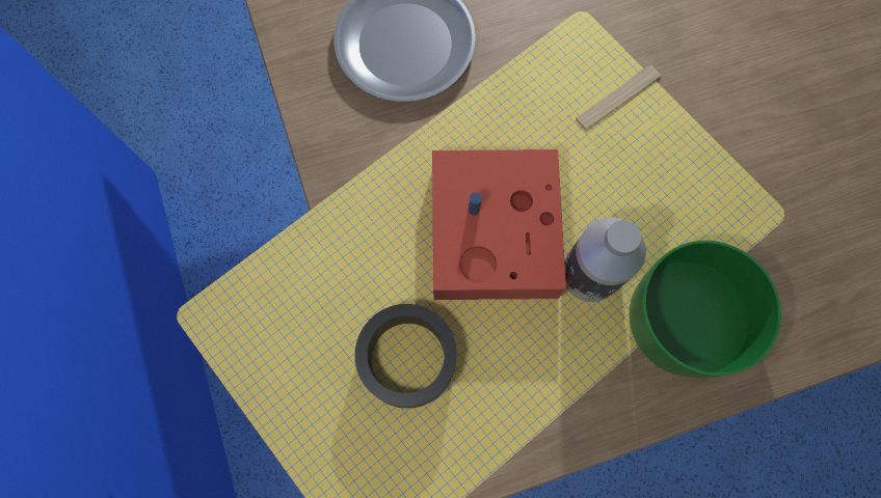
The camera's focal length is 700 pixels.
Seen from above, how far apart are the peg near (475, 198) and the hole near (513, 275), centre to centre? Approx. 8.0 centimeters
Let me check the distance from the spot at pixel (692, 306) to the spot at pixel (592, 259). Approx. 16.3 centimeters
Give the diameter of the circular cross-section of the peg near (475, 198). Approx. 1.2 centimeters
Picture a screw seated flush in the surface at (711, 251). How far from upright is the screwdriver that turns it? Approx. 88°
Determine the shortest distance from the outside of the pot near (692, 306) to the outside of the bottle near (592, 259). Approx. 1.3 centimeters
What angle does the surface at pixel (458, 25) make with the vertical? Approx. 65°
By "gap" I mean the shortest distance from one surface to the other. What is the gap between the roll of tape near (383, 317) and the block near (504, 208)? Approx. 1.9 centimeters
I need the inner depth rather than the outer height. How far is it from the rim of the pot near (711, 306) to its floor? Approx. 6.2 centimeters
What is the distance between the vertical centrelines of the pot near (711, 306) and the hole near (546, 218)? Approx. 18.0 centimeters
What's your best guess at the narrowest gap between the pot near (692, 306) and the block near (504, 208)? Approx. 7.2 centimeters
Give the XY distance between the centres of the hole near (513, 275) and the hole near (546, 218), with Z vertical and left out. Approx. 7.0 centimeters
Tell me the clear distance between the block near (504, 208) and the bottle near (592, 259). Approx. 0.5 centimeters
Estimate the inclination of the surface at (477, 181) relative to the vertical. Approx. 90°
